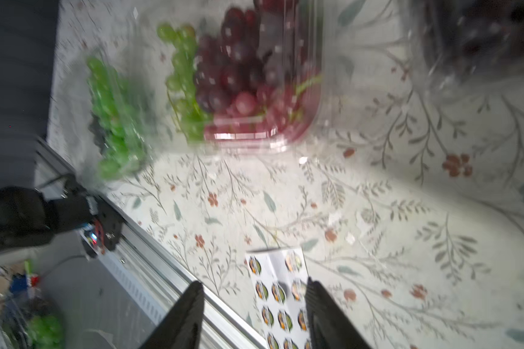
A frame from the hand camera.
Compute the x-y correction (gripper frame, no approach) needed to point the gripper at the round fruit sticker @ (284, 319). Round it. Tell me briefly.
Go 3 centimeters right and 16 centimeters down.
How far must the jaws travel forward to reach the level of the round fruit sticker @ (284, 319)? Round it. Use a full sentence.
The axial distance from the jaws to the round fruit sticker @ (284, 319) is 8 centimeters.
